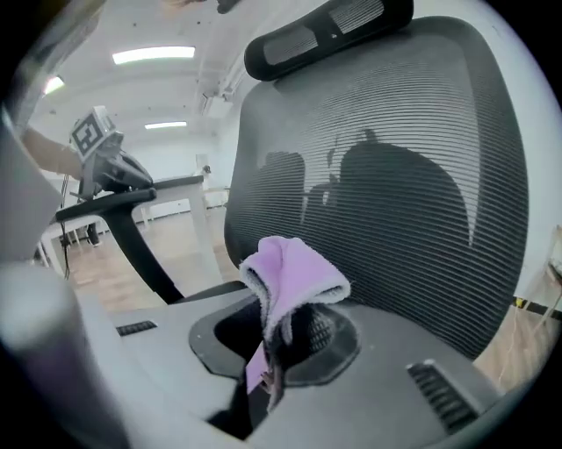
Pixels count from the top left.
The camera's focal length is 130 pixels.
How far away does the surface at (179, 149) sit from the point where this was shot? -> 145.9 in
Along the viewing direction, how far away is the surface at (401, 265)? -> 3.4 in
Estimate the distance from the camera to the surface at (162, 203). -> 14.5 in
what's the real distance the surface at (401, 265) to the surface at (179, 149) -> 230.0 in
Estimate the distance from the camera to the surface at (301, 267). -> 3.6 in
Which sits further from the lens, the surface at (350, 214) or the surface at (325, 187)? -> The surface at (325, 187)
